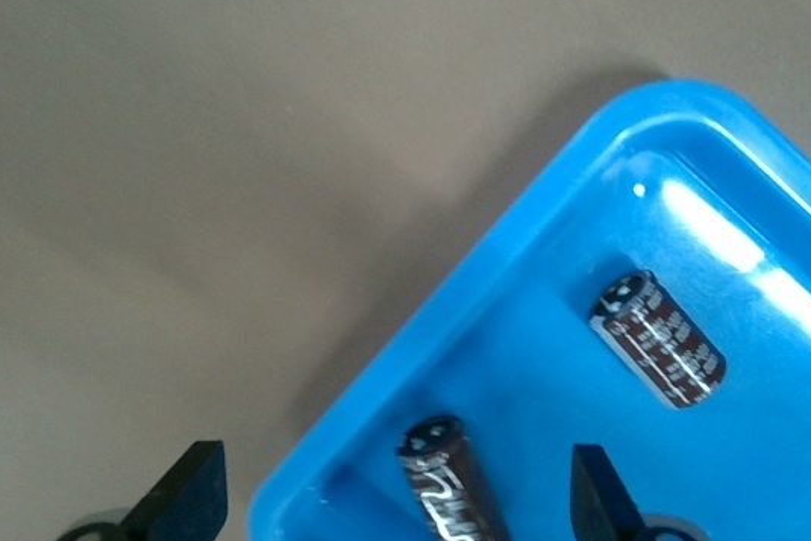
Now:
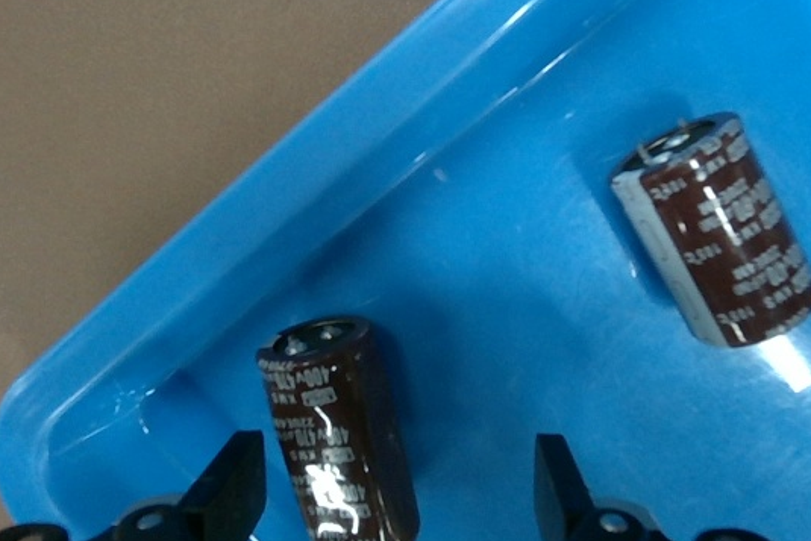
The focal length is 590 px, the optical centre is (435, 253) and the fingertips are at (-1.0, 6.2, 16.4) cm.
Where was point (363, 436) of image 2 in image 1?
[470, 492]
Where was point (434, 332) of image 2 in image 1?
[499, 417]
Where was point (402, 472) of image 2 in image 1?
[496, 509]
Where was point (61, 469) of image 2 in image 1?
[289, 540]
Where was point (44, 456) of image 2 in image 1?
[279, 534]
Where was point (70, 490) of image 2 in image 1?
out of view
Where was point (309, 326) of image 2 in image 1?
[422, 427]
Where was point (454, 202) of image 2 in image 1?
[496, 339]
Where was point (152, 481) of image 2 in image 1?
[340, 538]
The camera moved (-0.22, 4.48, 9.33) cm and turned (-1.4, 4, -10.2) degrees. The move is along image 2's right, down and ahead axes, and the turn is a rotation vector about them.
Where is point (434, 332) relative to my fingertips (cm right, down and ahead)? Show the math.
Match in image 1: (499, 417)
Lens distortion: small
Corrected for the turn = (499, 417) rotated by (1.4, -4, 10.2) degrees = (429, 406)
Parallax in y = 406 - 332 = 74 px
Pixels from centre = 406 - 253 = 153 px
Depth = (focal length · move down - pixels from centre · move ahead) / parallax = (590 · 4.48 - 153 · 9.33) / 74 = (2643.2 - 1427.49) / 74 = 1215.71 / 74 = 16.4 cm
Right of the camera = (x - centre x) · depth / focal length = (434 - 435) · 16.4 / 590 = 0.0 cm
Down from the camera = (y - centre y) · depth / focal length = (332 - 253) · 16.4 / 590 = 2.2 cm
Offset = (right, down, depth) - fingertips = (0.0, 2.2, 16.4) - (-1.0, 6.2, 16.4) = (1.0, -4.0, 0.0) cm
Would the fingertips close on that exact spot? no
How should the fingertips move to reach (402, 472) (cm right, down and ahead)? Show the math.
Match in image 1: (496, 509)
Lens distortion: small, but the shift is too small to rely on once the turn is undone
Depth by eye ≈ 15.7 cm
Right of the camera = (x - centre x) · depth / focal length = (402 - 435) · 15.7 / 590 = -0.9 cm
Down from the camera = (y - centre y) · depth / focal length = (472 - 253) · 15.7 / 590 = 5.8 cm
Offset = (right, down, depth) - fingertips = (-0.9, 5.8, 15.7) - (-1.0, 6.2, 16.4) = (0.1, -0.4, -0.7) cm
Would the fingertips close on that exact spot? yes
